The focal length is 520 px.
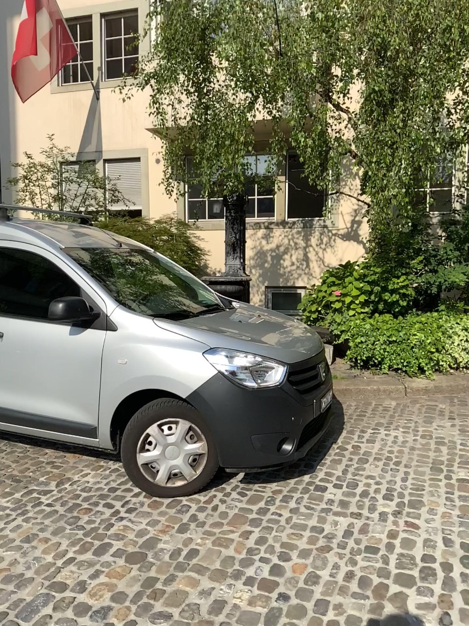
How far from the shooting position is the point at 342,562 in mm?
2459

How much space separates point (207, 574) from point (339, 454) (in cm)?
157

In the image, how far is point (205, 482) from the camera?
320 cm

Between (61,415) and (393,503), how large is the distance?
2.15 meters

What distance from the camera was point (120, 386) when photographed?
317 cm

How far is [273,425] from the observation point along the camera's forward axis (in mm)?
3012

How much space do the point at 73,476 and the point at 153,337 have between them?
3.64 ft

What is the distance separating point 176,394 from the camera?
3064 mm

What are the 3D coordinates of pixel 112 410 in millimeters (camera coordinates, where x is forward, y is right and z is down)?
(3174, -753, 609)

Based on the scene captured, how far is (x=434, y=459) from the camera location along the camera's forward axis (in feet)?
11.9

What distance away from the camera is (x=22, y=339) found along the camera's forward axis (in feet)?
11.3

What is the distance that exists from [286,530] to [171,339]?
1.24 meters

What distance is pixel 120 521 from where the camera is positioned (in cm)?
285

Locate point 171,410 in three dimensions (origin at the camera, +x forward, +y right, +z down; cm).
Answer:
(309, -38, 59)

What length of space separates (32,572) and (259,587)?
106cm

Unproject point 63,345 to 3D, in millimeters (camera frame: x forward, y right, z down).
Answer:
(3352, -1110, 217)

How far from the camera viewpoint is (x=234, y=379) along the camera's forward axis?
2.93 metres

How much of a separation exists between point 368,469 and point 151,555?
5.28ft
